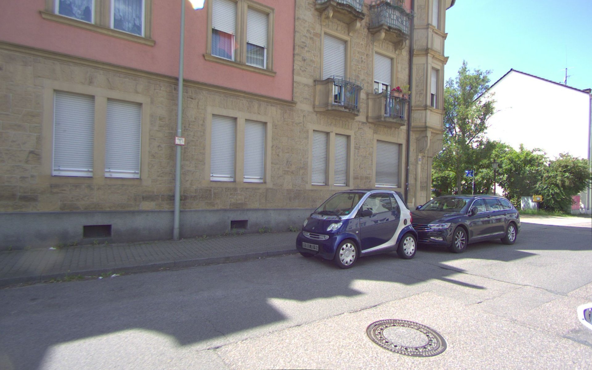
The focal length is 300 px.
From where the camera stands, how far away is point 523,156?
25590 millimetres

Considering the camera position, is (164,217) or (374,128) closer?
(164,217)

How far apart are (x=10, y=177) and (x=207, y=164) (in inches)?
162

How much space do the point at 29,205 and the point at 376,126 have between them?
1081cm

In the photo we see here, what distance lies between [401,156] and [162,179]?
9507 mm

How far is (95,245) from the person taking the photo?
695 centimetres

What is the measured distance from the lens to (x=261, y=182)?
9568mm

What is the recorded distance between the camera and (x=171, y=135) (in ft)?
26.1

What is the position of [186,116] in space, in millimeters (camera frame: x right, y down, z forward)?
(-3006, -1812, 8130)

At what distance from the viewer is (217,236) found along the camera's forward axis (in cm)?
847

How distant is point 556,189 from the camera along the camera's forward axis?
23.4 m

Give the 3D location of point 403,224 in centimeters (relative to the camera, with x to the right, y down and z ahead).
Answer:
(238, 81, 688)

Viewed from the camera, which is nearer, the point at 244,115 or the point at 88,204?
the point at 88,204

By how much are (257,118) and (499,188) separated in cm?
3036

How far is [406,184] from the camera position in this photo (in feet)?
43.6

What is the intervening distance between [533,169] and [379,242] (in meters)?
25.0

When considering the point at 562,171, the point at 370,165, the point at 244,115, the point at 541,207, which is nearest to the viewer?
the point at 244,115

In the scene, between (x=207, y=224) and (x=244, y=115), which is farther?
(x=244, y=115)

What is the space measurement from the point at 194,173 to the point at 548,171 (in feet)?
88.9

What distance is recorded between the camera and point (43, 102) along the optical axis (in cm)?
657

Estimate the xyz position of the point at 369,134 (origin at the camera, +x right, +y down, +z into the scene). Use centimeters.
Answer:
(281, -198, 1194)

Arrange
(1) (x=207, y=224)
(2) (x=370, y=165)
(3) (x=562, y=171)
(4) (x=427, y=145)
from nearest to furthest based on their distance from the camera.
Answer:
(1) (x=207, y=224), (2) (x=370, y=165), (4) (x=427, y=145), (3) (x=562, y=171)

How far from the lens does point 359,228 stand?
6.14 m
